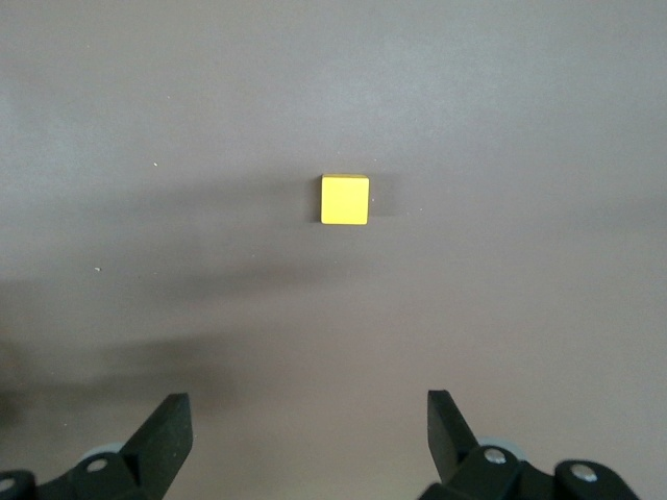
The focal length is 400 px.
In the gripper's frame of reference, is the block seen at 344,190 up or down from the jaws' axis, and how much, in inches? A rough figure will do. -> Move the gripper 4 inches up.
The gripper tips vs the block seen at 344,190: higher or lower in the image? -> The gripper tips are lower in the image.
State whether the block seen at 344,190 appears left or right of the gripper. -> Right for the block seen at 344,190.
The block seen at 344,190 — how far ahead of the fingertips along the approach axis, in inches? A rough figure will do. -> Something like 11 inches.
